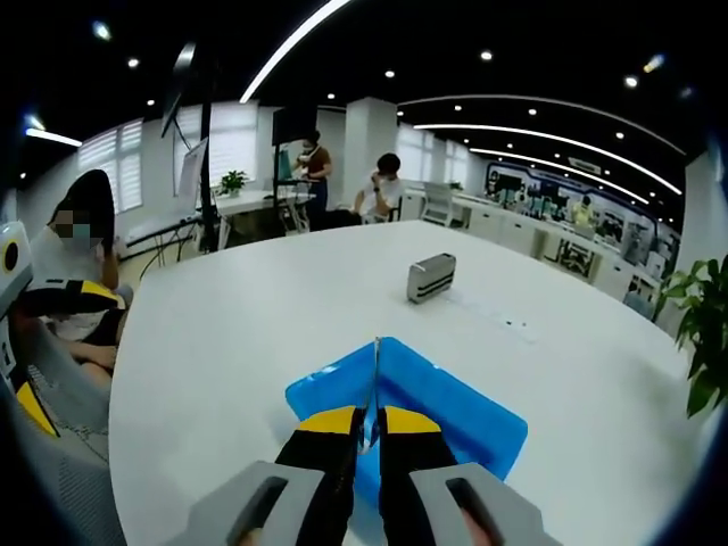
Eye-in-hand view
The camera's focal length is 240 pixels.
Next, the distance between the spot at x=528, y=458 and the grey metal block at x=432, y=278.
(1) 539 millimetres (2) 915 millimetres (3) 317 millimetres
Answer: (3)
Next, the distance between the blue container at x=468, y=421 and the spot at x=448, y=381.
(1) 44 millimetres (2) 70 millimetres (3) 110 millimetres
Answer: (1)
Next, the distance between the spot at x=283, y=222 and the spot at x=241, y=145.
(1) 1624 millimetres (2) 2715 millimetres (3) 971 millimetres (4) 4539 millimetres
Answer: (2)
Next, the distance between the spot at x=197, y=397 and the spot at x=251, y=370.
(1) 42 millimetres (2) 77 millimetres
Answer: (2)
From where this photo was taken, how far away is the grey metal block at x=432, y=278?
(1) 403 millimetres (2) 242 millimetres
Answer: (1)
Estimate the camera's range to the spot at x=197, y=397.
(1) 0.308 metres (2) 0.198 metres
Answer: (2)
